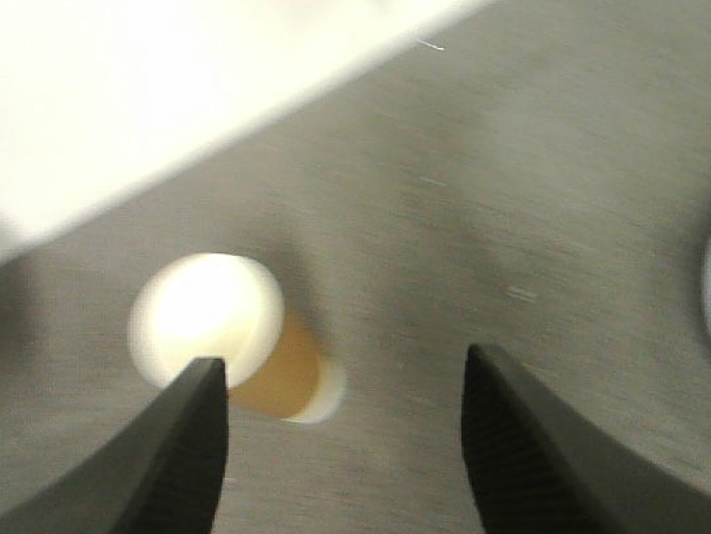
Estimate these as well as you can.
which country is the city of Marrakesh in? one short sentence Marrakesh is in Morocco.
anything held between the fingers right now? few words no, nothing held
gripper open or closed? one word open
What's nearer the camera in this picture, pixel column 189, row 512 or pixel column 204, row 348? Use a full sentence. Looking at pixel column 189, row 512 and pixel column 204, row 348, the camera sits closer to pixel column 189, row 512.
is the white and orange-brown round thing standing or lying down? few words standing upright
